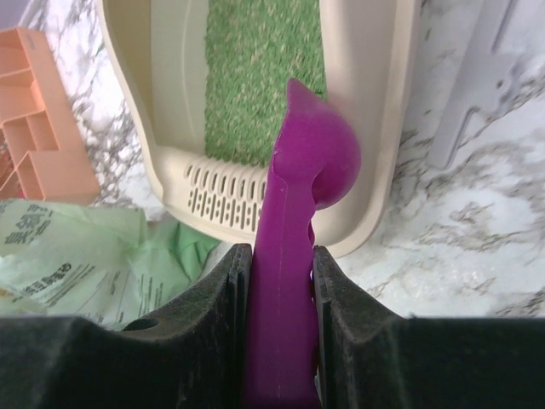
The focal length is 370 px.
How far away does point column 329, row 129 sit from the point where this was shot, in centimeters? 18.8
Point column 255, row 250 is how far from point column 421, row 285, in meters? 0.256
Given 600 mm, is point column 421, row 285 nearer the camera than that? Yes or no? Yes
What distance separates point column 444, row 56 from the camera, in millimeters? 300
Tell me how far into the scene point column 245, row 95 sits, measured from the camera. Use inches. 15.9
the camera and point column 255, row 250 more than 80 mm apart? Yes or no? Yes
